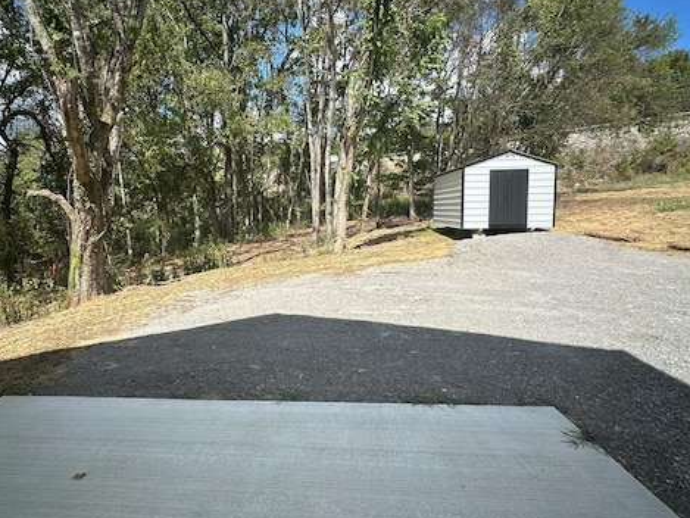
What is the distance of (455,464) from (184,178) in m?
11.0

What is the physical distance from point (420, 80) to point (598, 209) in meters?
8.37

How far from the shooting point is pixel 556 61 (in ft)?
48.8

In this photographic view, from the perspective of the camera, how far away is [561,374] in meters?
2.67

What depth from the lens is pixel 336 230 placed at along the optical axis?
9.14 m

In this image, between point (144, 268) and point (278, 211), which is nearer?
point (144, 268)

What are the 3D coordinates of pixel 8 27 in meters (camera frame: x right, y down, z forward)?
(-8.30, -5.70, 8.29)

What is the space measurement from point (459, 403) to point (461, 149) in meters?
15.9

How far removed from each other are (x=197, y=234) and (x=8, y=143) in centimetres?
588

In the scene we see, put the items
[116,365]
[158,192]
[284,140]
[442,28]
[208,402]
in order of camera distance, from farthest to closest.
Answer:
[284,140] → [158,192] → [442,28] → [116,365] → [208,402]

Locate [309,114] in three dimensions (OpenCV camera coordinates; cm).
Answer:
(-121, -468, 1210)

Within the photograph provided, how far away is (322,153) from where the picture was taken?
14.8 m

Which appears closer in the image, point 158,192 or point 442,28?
point 442,28

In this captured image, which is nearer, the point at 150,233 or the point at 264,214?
the point at 150,233

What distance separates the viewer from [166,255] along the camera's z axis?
11.3 meters

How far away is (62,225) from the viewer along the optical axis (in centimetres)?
1048

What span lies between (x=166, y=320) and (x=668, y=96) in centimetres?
2295

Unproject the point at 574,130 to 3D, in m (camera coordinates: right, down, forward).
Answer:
(9.20, -5.31, 16.69)

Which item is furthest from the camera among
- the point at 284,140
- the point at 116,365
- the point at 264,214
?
the point at 264,214

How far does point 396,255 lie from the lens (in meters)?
8.30

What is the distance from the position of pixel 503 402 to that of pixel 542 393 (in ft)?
0.95

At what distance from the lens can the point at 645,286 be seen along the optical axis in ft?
16.9

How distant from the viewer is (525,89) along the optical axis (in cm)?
1503
